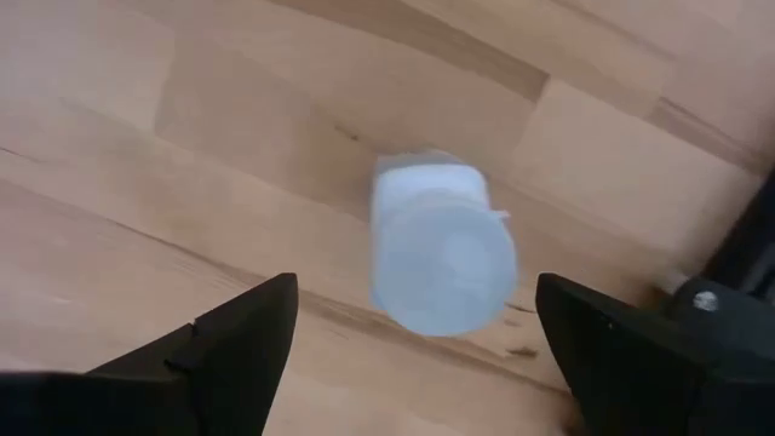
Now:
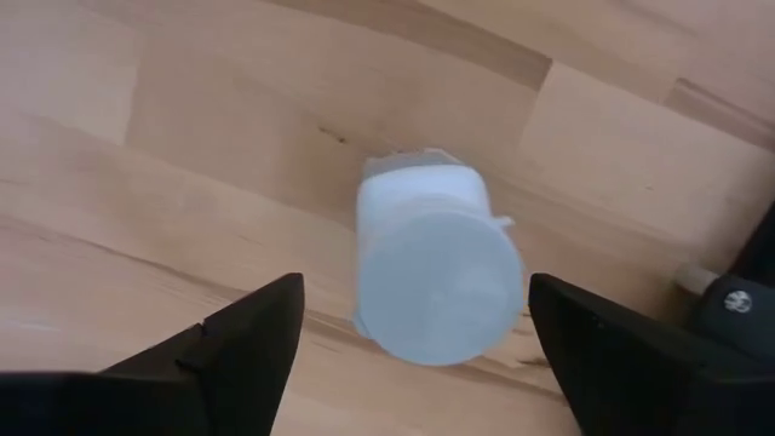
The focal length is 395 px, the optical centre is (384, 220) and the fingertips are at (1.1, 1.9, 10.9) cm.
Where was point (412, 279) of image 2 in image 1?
[422, 261]
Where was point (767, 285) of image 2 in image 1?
[731, 287]
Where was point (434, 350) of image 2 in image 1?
[440, 322]
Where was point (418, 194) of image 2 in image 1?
[428, 188]
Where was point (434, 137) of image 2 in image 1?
[438, 140]
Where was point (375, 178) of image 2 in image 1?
[389, 173]
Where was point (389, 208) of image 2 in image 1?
[402, 200]
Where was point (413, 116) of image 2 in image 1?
[420, 120]
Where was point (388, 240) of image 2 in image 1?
[401, 228]
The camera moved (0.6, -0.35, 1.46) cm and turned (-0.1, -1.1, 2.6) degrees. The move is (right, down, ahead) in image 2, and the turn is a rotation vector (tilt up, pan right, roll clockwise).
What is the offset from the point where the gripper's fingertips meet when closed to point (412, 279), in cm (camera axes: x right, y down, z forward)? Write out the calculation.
In image 1: (422, 261)
Lens distortion: small
With the camera's turn undone = (422, 261) rotated by (0.1, 1.1, -2.6) degrees = (431, 258)
Shift in y = 258 − 279 = -21 px
Pixels from centre = 258 − 220 = 38 px
Depth = (focal length × move down − pixels from centre × move ahead) ÷ shift = (395 × (-0.35) − 38 × 1.46) ÷ (-21) = (-138.25 − 55.48) ÷ (-21) = -193.73 ÷ (-21) = 9.2 cm
Right of the camera = (x − centre x) × depth ÷ focal length = (412 − 384) × 9.2 ÷ 395 = 0.7 cm
Down from the camera = (y − centre y) × depth ÷ focal length = (279 − 220) × 9.2 ÷ 395 = 1.4 cm
Offset = (right, down, depth) − fingertips = (0.7, 1.4, 9.2) − (1.1, 1.9, 10.9) = (-0.4, -0.5, -1.7) cm
Between the fingers? maybe
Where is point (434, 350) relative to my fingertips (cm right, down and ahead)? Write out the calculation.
In image 1: (440, 322)
Lens distortion: small
With the camera's turn undone = (440, 322) rotated by (0.1, 1.1, -2.6) degrees = (452, 319)
Shift in y = 319 − 350 = -31 px
Pixels from centre = 319 − 220 = 99 px
Depth = (focal length × move down − pixels from centre × move ahead) ÷ shift = (395 × (-0.35) − 99 × 1.46) ÷ (-31) = (-138.25 − 144.54) ÷ (-31) = -282.79 ÷ (-31) = 9.1 cm
Right of the camera = (x − centre x) × depth ÷ focal length = (434 − 384) × 9.1 ÷ 395 = 1.2 cm
Down from the camera = (y − centre y) × depth ÷ focal length = (350 − 220) × 9.1 ÷ 395 = 3.0 cm
Offset = (right, down, depth) − fingertips = (1.2, 3.0, 9.1) − (1.1, 1.9, 10.9) = (0.1, 1.1, -1.8) cm
Between the fingers? yes
